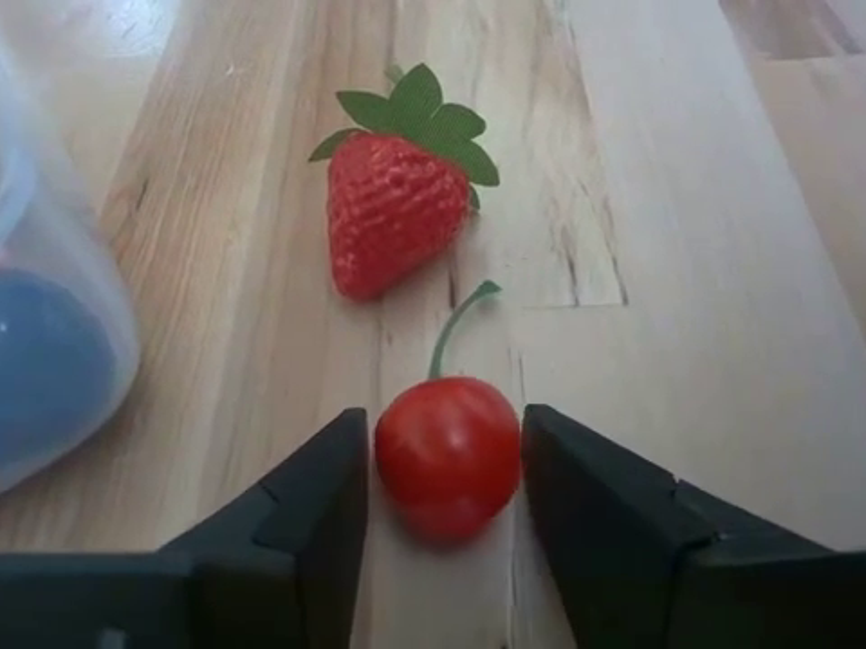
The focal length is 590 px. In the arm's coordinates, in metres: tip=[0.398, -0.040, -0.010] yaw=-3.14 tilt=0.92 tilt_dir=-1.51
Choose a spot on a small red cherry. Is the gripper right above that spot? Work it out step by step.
Small red cherry: at (448, 457)
Spot straight below the gripper: (449, 429)
Offset right in the picture: about 0.000 m
Offset up in the picture: about -0.010 m
Picture right, in the arm's axes = (cos(yaw), sin(yaw)) = (cos(-3.14), sin(-3.14)) = (-1.000, -0.002)
Picture up, in the arm's axes = (-sin(yaw), cos(yaw)) = (0.002, -1.000)
Move = offset right * picture right + offset up * picture up = 0.000 * (-1.000, -0.002) + (-0.010) * (0.002, -1.000) = (0.000, 0.010) m
Goal = tip + move = (0.398, -0.040) + (0.000, 0.010) = (0.398, -0.030) m
Distance to move = sqrt(0.000^2 + 0.010^2) = 0.010 m
Lined up (within 0.02 m)? 0.010 < 0.02, so yes
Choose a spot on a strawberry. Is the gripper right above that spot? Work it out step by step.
Strawberry: at (399, 190)
Spot straight below the gripper: (449, 429)
Offset right in the picture: about -0.007 m
Offset up in the picture: about 0.042 m
Picture right, in the arm's axes = (cos(yaw), sin(yaw)) = (cos(-3.14), sin(-3.14)) = (-1.000, -0.002)
Picture up, in the arm's axes = (-sin(yaw), cos(yaw)) = (0.002, -1.000)
Move = offset right * picture right + offset up * picture up = -0.007 * (-1.000, -0.002) + 0.042 * (0.002, -1.000) = (0.007, -0.042) m
Goal = tip + move = (0.398, -0.040) + (0.007, -0.042) = (0.405, -0.082) m
Distance to move = sqrt(0.007^2 + (-0.042)^2) = 0.043 m
Lined up (within 0.02 m)? 0.043 >= 0.02, so no
